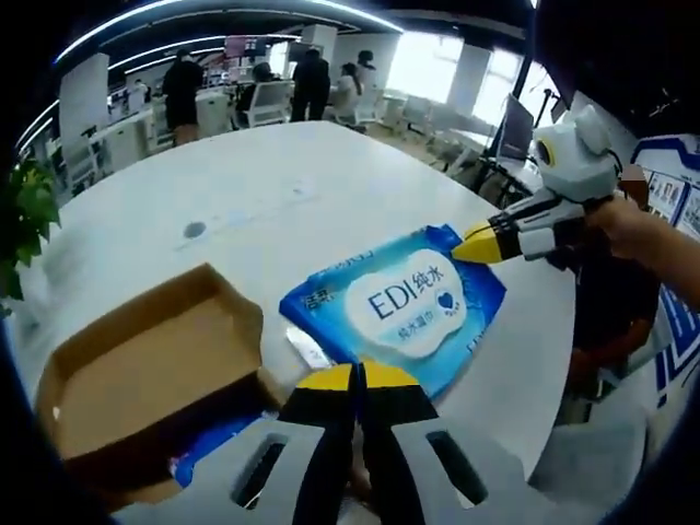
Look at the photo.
Prompt: The spot at pixel 539,308 closer than 20 inches to the lens?
Response: yep

Prompt: Let me know the depth of the spot at pixel 436,272. In inches, please.
Response: 7.3 inches

Prompt: What's the length of the vector from the white table at 328,186 to the spot at pixel 436,272, in inches?
Response: 13.9 inches

Prompt: How far is the white table at 328,186 from where the picture was taken, in inches?
Response: 18.5 inches

Prompt: Would the spot at pixel 358,79 be farther from the viewpoint than the spot at pixel 404,346?
Response: yep

Prompt: Estimate how far from the lens the spot at pixel 249,319 is. In inches, please.
Response: 5.5 inches

